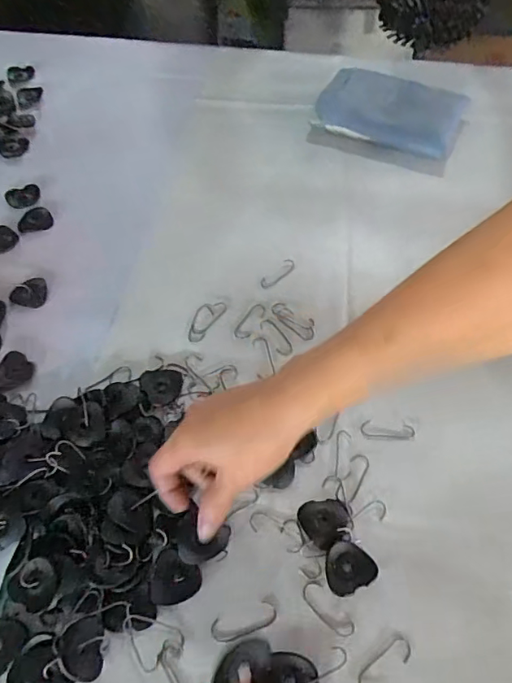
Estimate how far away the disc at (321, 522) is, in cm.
38.5
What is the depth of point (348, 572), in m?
0.36
